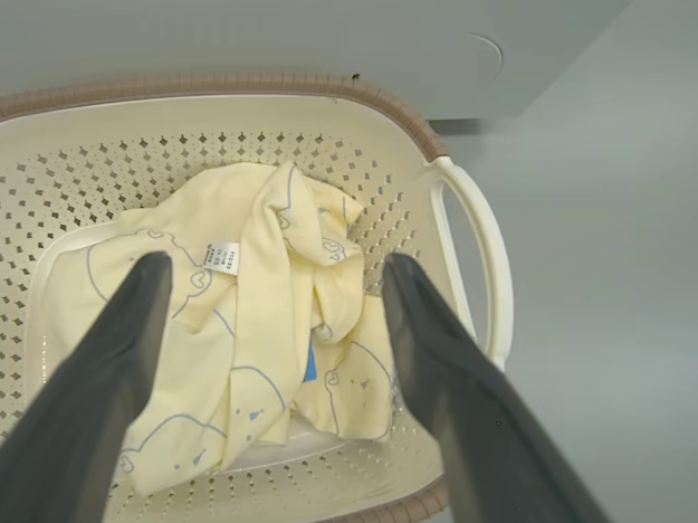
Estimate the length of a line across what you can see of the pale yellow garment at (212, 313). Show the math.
True span: about 16.1 cm
Edges: (182, 186), (244, 449)
Apparent span = sqrt((244 - 182)^2 + (449 - 186)^2) = 270 px
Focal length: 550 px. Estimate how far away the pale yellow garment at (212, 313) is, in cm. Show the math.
Depth = focal length * true span / apparent span = 550 * 16.1 / 270 = 32.8 cm
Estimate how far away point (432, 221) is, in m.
0.298
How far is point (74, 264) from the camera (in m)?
0.308
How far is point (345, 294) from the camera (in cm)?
34.4
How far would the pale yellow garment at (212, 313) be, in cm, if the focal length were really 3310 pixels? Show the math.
Depth = focal length * true span / apparent span = 3310 * 16.1 / 270 = 197.4 cm
